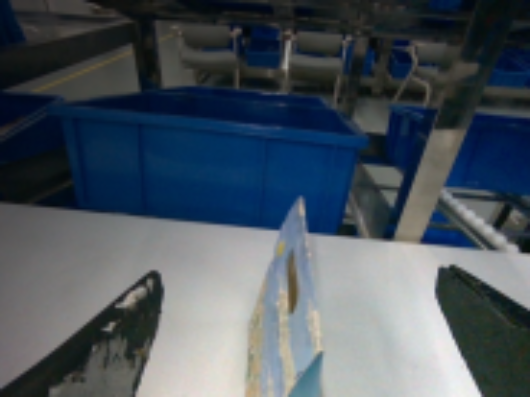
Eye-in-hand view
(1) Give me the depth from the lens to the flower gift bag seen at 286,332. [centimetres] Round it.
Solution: 19
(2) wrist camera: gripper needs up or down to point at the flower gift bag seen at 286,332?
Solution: down
